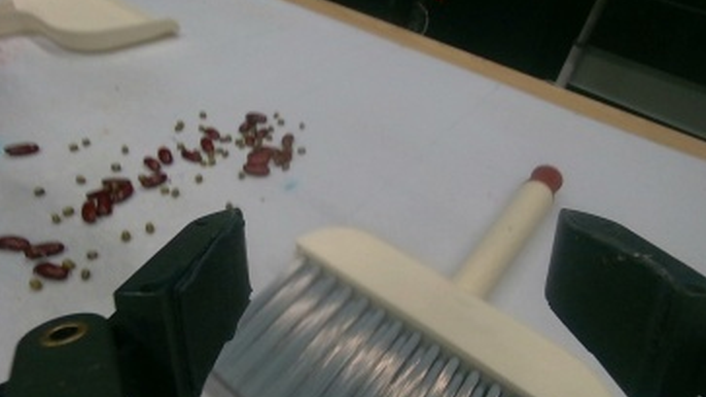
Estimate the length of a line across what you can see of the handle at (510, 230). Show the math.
Real span ~ 2.2 cm
Edge pixels: (496, 220), (524, 240)
Apparent span = sqrt((524 - 496)**2 + (240 - 220)**2) = 34 px
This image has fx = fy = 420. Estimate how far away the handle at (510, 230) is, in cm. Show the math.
Depth = focal length * real span / apparent span = 420 * 2.2 / 34 = 27.2 cm
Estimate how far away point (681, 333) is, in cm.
6.4
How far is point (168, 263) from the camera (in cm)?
7.1
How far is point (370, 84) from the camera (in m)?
0.40
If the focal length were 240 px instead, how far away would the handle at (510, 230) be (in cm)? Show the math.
Depth = focal length * real span / apparent span = 240 * 2.2 / 34 = 15.5 cm
